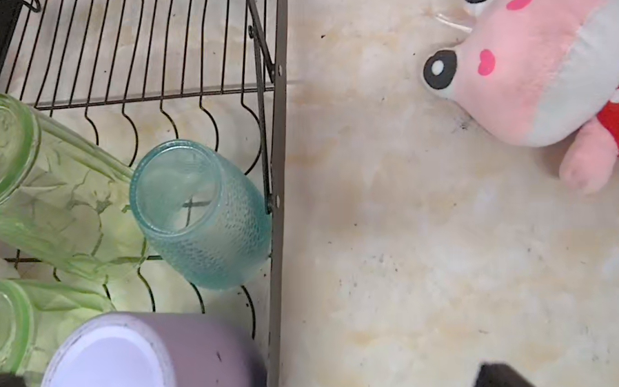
What margin of depth does point column 546, row 163 have over point column 94, row 219? [centimeters] Format: JSON
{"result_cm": 7.8}
Work out how far point column 444, row 361 is from the camera's viewpoint. [centimeters] Format: JSON
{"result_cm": 32.3}
Point column 607, row 152 or point column 381, row 32, which one's closer? Format: JSON
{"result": "point column 607, row 152"}
Find the depth of point column 317, row 225. [centimeters] Format: JSON
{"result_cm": 35.6}
